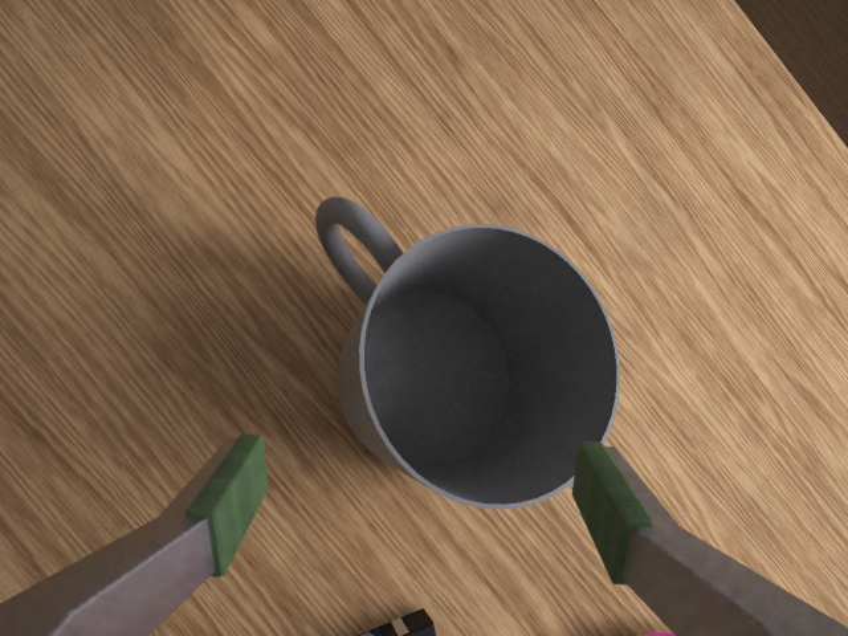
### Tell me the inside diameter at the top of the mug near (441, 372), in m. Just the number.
0.093

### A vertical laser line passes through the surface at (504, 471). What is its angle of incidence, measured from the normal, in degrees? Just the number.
88

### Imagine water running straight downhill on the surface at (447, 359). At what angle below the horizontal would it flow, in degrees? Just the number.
0

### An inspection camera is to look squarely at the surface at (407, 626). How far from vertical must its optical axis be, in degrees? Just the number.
89

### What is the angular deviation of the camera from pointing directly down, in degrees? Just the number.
21

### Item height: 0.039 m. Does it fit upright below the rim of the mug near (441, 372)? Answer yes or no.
yes

